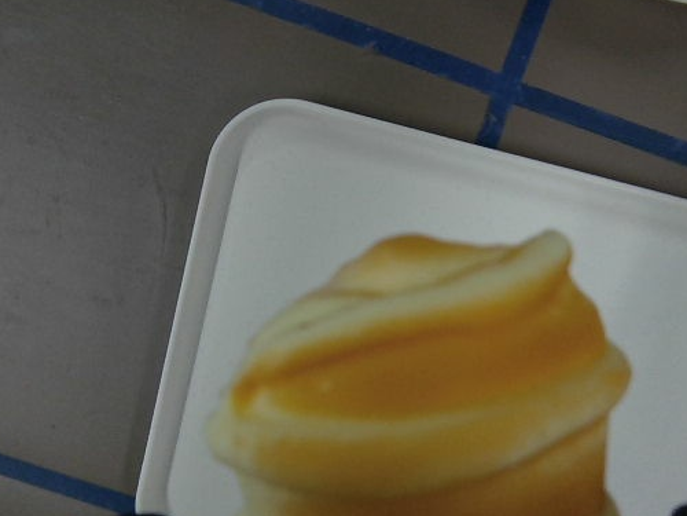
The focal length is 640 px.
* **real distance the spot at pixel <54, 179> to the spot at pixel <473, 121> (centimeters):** 19
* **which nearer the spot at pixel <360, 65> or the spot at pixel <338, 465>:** spot at pixel <338, 465>
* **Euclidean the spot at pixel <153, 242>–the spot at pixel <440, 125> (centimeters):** 14
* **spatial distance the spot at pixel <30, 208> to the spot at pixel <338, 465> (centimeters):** 18
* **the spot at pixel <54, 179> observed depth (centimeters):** 29
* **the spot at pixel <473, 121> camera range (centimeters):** 28
